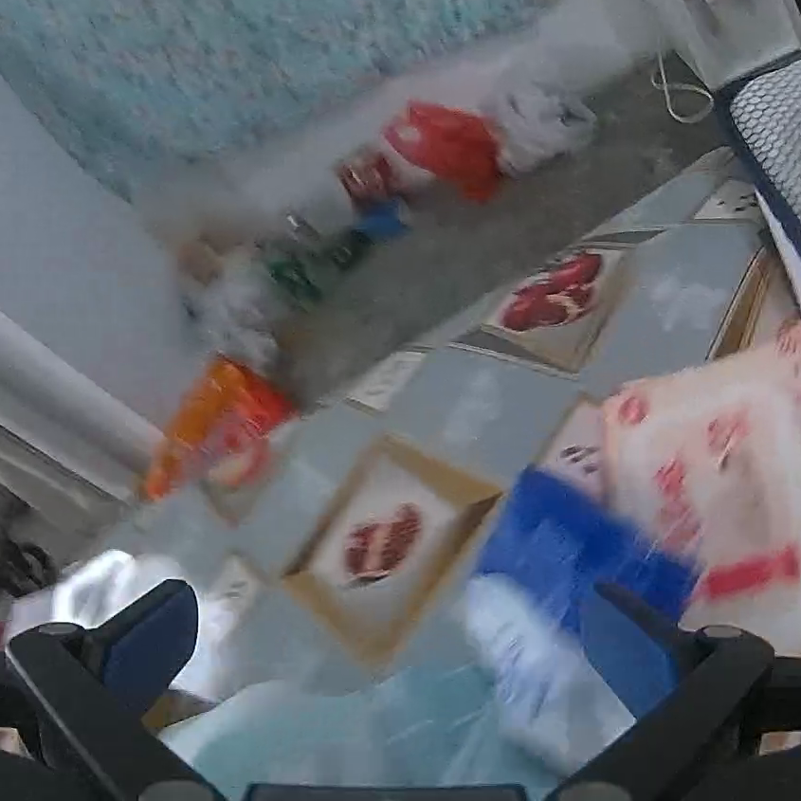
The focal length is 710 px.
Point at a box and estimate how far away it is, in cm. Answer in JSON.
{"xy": [404, 512], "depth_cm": 44.6}
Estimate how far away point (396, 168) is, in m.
1.708
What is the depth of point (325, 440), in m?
0.551
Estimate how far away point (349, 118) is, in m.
1.619
